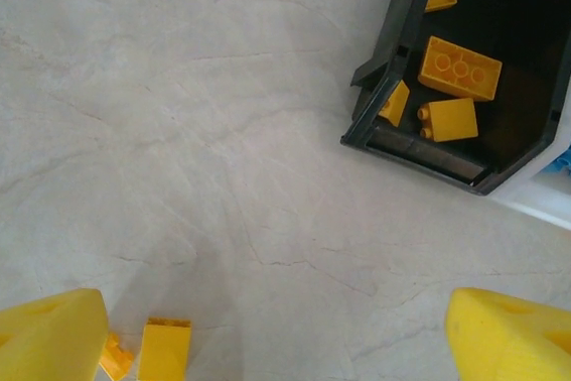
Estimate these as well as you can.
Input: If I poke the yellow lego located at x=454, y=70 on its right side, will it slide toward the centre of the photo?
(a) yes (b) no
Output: a
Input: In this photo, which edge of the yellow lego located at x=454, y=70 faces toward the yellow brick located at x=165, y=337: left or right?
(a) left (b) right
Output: a
